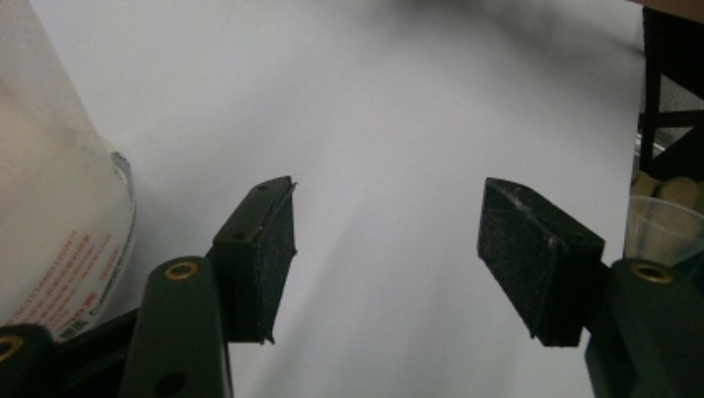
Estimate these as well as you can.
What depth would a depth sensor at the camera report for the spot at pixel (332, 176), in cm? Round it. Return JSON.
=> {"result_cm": 21}
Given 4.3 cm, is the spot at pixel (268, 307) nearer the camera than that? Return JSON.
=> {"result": false}
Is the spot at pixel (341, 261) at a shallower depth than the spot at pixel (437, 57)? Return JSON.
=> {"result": true}
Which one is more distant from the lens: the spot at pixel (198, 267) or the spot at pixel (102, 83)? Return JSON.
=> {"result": "spot at pixel (102, 83)"}
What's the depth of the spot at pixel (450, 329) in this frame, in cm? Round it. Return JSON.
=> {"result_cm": 19}
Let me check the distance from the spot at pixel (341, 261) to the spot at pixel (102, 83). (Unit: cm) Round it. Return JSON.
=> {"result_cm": 17}
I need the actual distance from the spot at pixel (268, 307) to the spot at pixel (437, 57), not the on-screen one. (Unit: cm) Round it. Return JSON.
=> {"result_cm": 24}
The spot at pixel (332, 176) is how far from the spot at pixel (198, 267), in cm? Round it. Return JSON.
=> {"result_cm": 14}
